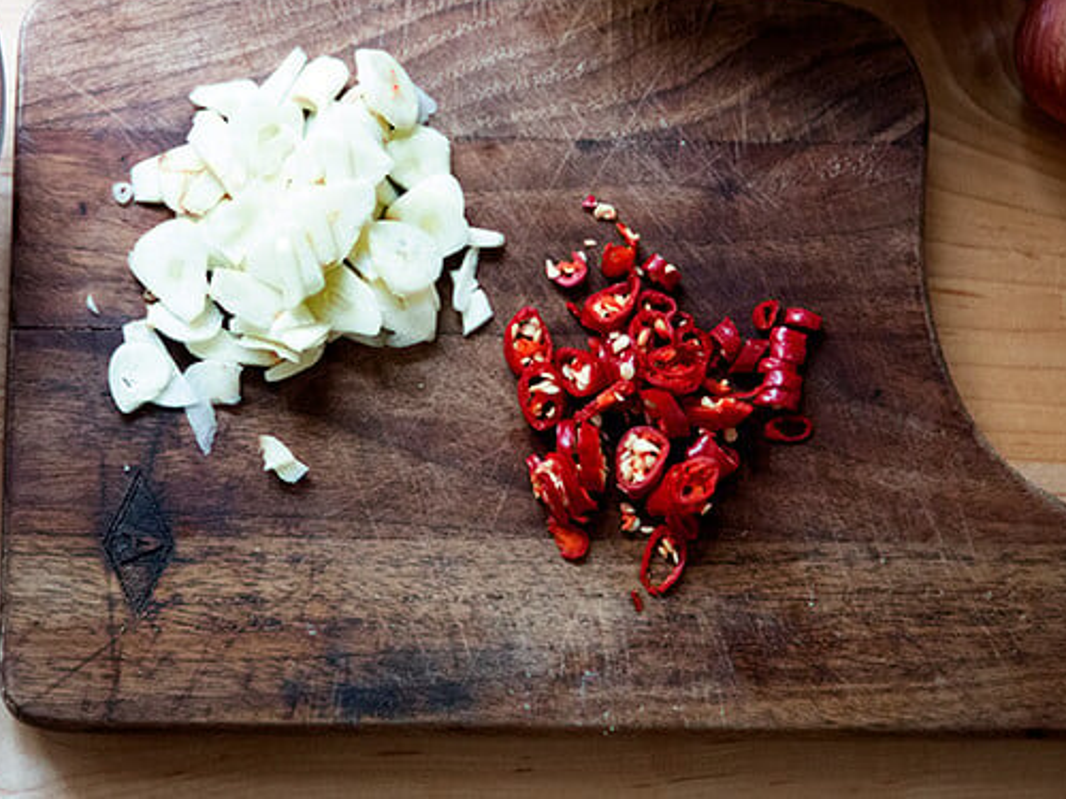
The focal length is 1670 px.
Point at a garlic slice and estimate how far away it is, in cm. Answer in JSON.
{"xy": [173, 265], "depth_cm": 39.5}
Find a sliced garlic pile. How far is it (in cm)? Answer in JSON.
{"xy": [293, 233], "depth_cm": 38.8}
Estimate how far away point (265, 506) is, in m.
0.394
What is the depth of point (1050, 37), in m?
0.409
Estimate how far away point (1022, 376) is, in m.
0.421
